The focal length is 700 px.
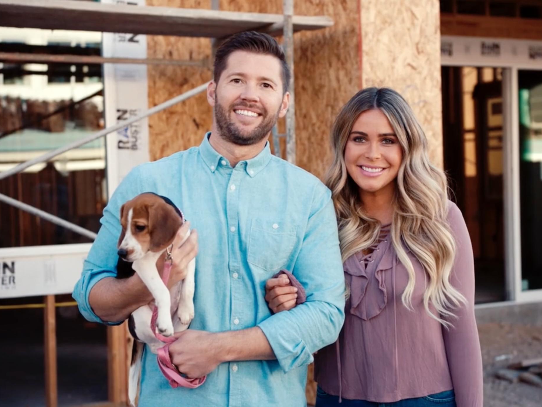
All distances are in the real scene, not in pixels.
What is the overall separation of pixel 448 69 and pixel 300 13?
7023 mm

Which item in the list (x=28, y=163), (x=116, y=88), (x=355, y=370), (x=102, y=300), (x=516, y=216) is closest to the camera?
(x=102, y=300)

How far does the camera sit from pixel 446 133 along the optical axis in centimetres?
1237

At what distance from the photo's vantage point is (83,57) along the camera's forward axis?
5.06 metres

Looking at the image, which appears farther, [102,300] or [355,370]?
[355,370]

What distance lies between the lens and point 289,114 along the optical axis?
4750 millimetres

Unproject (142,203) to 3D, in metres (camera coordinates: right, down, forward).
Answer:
(-0.36, 0.00, 2.00)

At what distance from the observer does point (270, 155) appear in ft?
7.80

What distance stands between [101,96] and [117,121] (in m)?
0.25

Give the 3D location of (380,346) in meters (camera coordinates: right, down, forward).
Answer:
(0.39, 0.51, 2.50)

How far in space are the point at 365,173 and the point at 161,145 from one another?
3.46 meters

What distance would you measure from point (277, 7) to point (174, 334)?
395 centimetres

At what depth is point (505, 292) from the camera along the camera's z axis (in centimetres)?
878

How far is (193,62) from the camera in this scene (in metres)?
5.63

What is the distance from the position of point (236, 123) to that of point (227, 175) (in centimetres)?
17

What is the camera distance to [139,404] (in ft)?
7.19

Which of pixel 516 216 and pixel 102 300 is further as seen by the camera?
pixel 516 216

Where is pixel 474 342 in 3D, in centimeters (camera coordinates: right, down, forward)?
(73, 50, 249)

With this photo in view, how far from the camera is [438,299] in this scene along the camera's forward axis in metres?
2.47

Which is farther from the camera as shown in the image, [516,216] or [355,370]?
[516,216]

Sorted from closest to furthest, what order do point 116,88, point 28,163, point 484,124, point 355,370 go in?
point 355,370, point 28,163, point 116,88, point 484,124

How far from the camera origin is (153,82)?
18.9 feet

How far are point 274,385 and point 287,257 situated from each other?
0.40 meters
